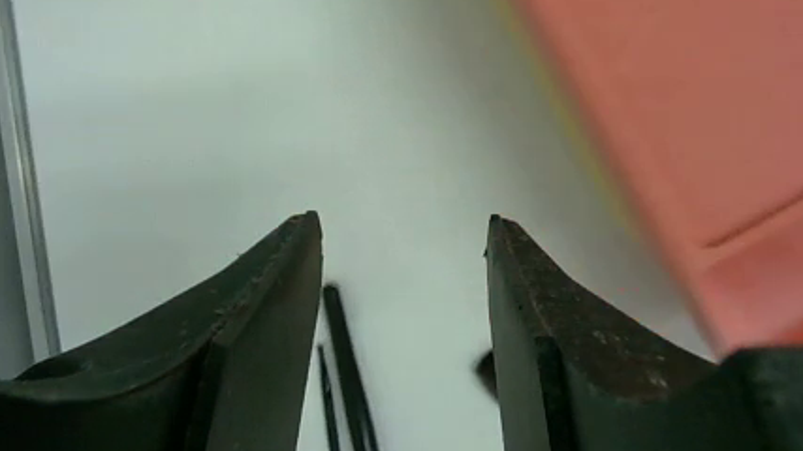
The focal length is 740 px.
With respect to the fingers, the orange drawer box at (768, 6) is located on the right.
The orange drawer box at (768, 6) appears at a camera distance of 25.4 cm.
